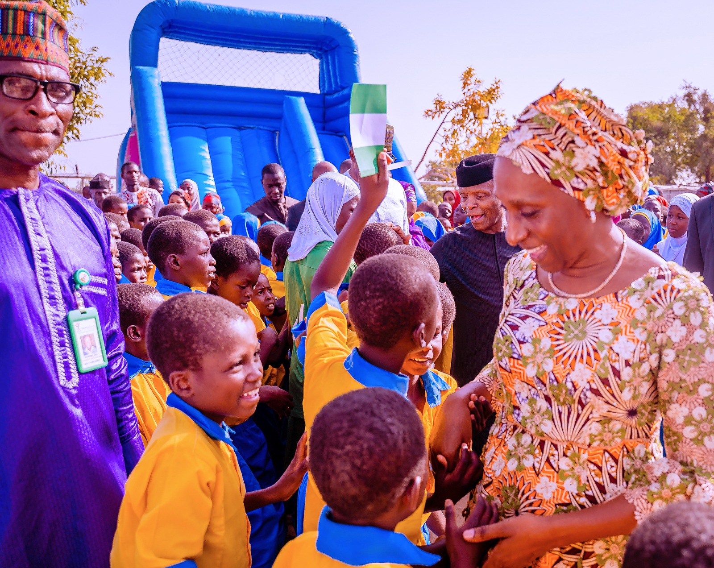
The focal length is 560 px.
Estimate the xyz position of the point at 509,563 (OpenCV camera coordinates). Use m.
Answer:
(0.38, 0.69, 1.39)

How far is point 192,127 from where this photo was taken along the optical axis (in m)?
12.1

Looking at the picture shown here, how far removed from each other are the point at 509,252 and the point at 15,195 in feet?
8.13

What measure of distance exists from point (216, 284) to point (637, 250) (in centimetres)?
271

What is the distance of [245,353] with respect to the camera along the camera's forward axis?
5.88ft

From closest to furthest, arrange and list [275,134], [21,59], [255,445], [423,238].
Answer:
[21,59], [255,445], [423,238], [275,134]

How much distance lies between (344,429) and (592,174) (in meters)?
0.83

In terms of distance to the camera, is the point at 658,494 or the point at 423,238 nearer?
the point at 658,494

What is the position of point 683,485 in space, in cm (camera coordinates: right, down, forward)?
(73, 45, 127)

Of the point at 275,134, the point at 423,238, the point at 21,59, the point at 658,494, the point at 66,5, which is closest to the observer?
the point at 658,494

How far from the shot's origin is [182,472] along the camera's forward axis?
1498 millimetres

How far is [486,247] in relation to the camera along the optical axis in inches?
129

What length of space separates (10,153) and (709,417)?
184 centimetres

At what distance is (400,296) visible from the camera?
1.61 metres

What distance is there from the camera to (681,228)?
6.49 m

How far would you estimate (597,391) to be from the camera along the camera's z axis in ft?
4.43

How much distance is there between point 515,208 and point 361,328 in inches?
21.6

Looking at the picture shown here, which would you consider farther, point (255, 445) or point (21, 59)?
point (255, 445)

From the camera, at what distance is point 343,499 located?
124 centimetres

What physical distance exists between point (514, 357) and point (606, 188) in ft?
1.62

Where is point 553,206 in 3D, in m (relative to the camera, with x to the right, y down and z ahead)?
(0.49, -0.19, 1.40)

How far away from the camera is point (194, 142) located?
11633 millimetres

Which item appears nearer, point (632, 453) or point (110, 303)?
point (632, 453)
